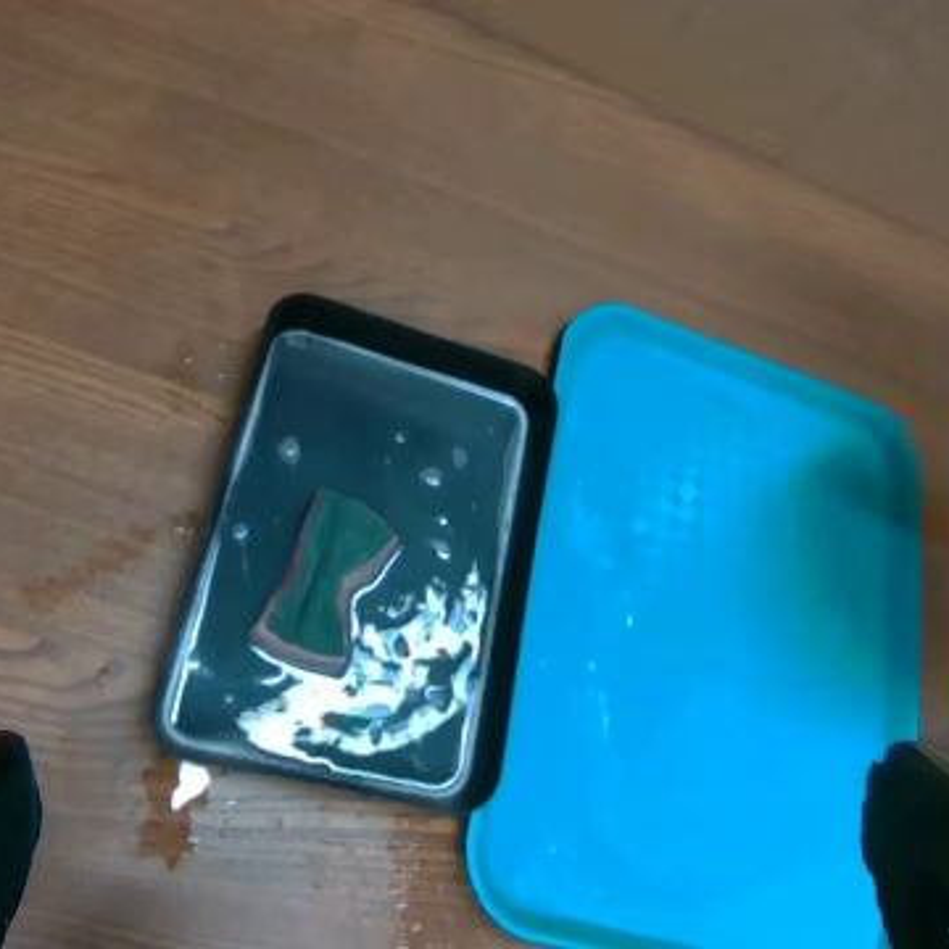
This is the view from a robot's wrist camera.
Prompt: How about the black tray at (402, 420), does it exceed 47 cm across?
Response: no

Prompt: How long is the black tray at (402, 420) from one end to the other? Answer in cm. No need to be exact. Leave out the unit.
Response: 27

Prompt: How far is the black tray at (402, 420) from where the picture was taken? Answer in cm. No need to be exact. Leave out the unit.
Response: 54

